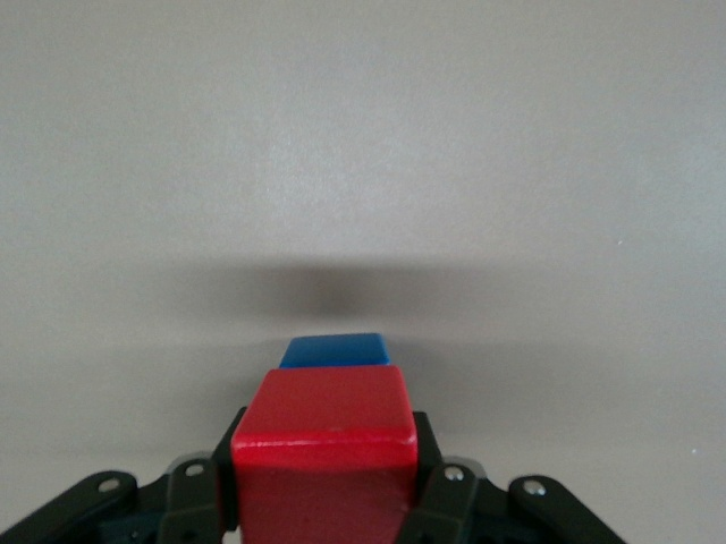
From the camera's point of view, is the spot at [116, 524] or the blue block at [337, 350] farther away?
My answer is the blue block at [337, 350].

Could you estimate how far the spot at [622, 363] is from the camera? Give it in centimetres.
24.5 centimetres, roughly.

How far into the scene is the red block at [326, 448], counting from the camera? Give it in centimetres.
I'd estimate 11.8 centimetres.

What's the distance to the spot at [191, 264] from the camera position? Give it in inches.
It's about 9.0 inches away.

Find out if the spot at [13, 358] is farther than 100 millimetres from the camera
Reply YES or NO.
YES

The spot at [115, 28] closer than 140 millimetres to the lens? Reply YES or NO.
NO

